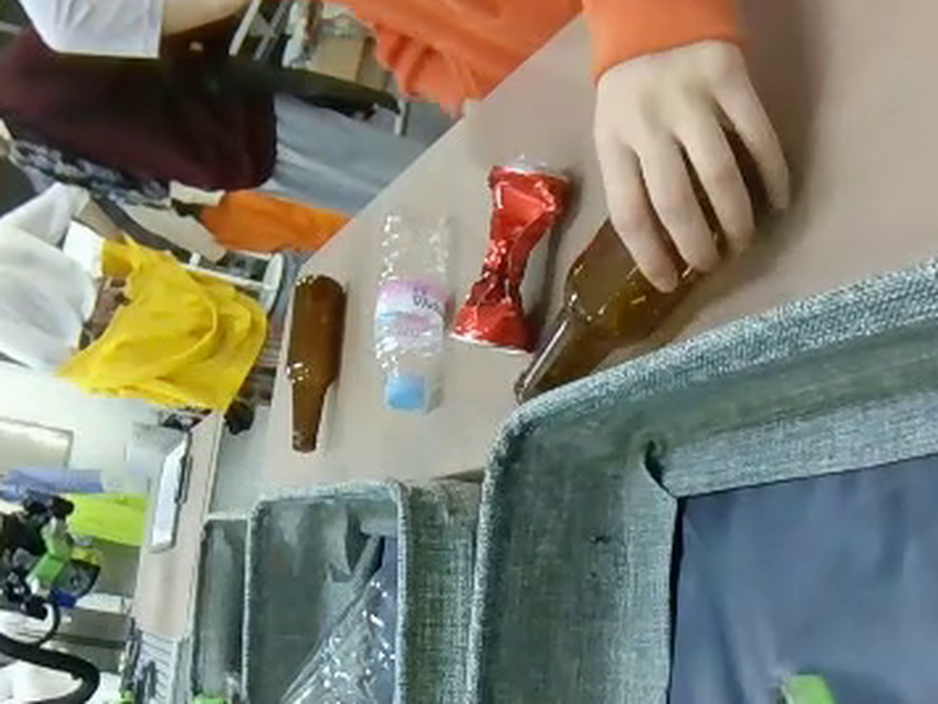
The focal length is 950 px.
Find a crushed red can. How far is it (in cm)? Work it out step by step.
Location: (530, 196)
Edge pixels: (491, 346), (535, 167)
Size in pixels = √((535 - 491)² + (346 - 167)²) = 184 px
Real size ≈ 11.8 cm
Distance = focal length · real size / size in pixels = 950 · 11.8 / 184 = 60.9 cm
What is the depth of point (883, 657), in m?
0.317
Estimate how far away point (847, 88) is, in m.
0.386
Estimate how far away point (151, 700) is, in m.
2.458
